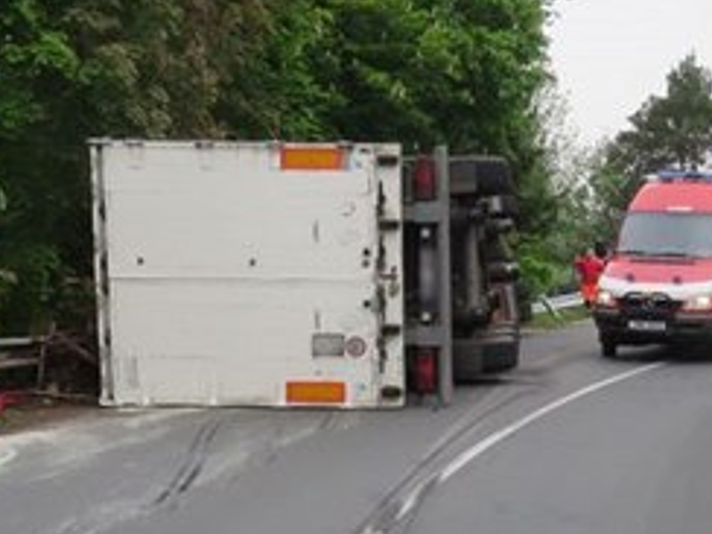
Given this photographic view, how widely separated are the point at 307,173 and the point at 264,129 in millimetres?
7266

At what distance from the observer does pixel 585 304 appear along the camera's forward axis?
3259cm

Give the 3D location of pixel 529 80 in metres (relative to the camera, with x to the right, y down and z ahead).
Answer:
(3.03, -3.27, 26.53)

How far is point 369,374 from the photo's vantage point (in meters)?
13.9

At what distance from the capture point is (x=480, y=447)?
38.6 feet

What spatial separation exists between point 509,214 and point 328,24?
8202 millimetres

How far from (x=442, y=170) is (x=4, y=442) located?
5.01 metres

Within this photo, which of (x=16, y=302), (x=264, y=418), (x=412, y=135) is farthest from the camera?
(x=412, y=135)

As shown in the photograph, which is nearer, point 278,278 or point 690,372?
point 278,278

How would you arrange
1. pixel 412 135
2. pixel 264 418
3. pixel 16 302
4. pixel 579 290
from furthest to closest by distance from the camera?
1. pixel 579 290
2. pixel 412 135
3. pixel 16 302
4. pixel 264 418

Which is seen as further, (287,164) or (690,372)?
(690,372)

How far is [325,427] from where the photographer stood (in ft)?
42.1

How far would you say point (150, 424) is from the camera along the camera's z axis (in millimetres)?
12871

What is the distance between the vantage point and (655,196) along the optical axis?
71.4ft

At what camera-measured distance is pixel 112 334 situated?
13960mm

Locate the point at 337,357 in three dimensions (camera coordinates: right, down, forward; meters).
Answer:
(-0.18, 0.82, 13.89)

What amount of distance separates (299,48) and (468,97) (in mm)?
4179

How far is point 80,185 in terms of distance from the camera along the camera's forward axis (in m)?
17.6

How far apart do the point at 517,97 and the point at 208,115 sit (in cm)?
900

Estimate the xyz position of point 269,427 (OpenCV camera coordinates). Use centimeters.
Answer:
(-72, 134, 1280)

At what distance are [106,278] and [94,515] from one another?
5.47 metres

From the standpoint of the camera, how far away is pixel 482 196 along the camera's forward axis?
15.9 m

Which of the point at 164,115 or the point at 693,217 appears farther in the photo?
the point at 693,217
